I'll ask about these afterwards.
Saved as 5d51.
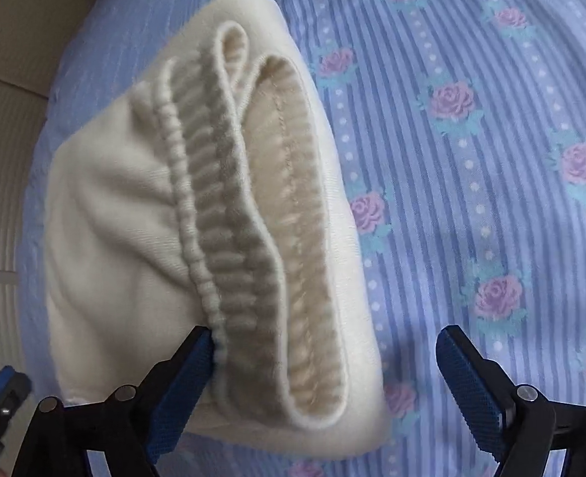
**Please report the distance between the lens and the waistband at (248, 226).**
10.2 centimeters

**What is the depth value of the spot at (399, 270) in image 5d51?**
12.5 centimeters

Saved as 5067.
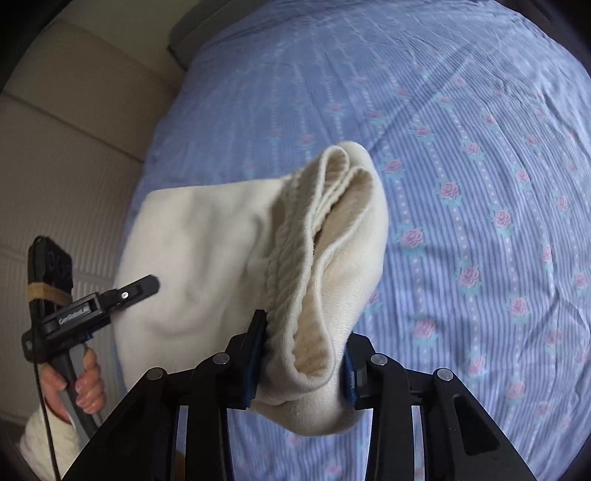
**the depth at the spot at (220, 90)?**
51.8 centimeters

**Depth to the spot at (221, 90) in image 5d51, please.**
10.7 centimeters

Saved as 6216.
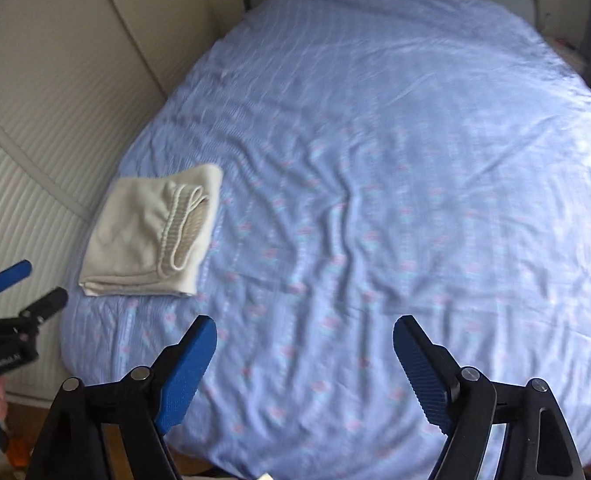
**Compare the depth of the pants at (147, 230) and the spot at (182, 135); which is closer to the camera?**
The pants at (147, 230)

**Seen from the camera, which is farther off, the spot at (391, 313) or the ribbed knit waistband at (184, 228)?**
The ribbed knit waistband at (184, 228)

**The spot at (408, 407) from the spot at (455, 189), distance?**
33.4 centimeters

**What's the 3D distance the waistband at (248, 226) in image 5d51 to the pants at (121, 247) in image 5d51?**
7.6 centimeters

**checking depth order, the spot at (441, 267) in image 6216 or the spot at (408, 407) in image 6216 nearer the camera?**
The spot at (408, 407) in image 6216

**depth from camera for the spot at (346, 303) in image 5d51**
10.4 centimeters

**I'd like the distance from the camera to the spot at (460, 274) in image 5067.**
16.5 centimeters

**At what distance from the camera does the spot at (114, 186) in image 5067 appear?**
107.2 centimeters

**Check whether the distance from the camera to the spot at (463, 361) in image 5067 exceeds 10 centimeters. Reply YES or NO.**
YES

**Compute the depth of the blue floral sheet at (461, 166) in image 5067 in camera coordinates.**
17.9 centimeters

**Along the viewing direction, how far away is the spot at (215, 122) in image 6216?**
58.2 centimeters

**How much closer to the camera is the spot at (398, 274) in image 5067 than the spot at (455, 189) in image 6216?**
18.4 centimeters

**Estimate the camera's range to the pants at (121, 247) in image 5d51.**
13.4 centimeters

